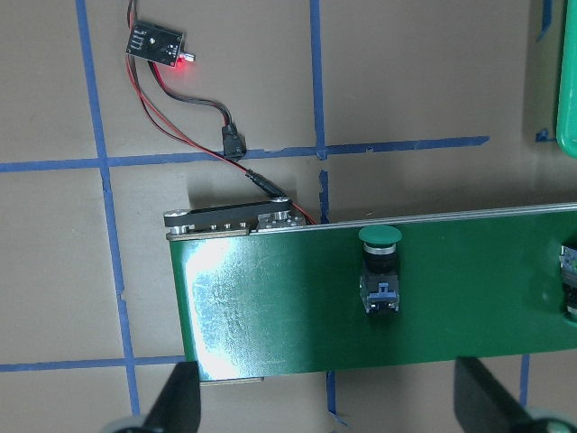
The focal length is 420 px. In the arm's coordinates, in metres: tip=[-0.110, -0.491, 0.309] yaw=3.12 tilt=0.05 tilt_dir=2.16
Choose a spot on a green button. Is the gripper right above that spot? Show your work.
Green button: pixel (375, 234)
Going straight down, the gripper lands at: (298, 239)
Gap right in the image ~ 0.072 m
Gap up in the image ~ 0.005 m
Image right, in the arm's axes = (cos(yaw), sin(yaw)) = (cos(3.12), sin(3.12)) = (-1.000, 0.022)
Image up, in the arm's axes = (-sin(yaw), cos(yaw)) = (-0.022, -1.000)
Move = gap right * image right + gap up * image up = 0.072 * (-1.000, 0.022) + 0.005 * (-0.022, -1.000) = (-0.072, -0.003) m
Target = tip + move = (-0.110, -0.491) + (-0.072, -0.003) = (-0.182, -0.494) m
Distance to move = sqrt((-0.072)**2 + (-0.003)**2) = 0.072 m
Lined up (within 0.02 m)? 0.072 >= 0.02, so no
